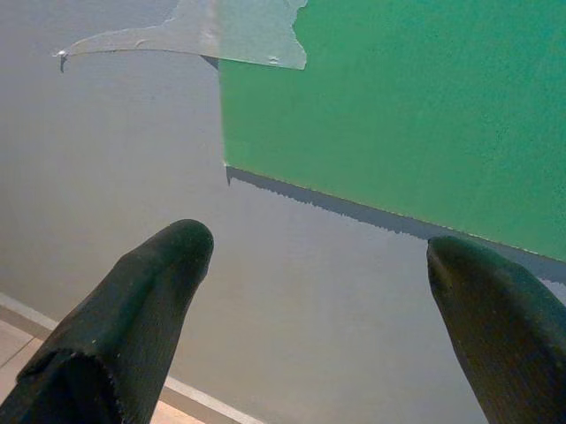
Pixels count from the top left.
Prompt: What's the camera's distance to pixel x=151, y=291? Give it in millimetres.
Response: 68 mm

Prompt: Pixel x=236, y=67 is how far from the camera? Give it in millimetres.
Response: 278 mm

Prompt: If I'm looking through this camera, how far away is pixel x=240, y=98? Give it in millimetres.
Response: 292 mm

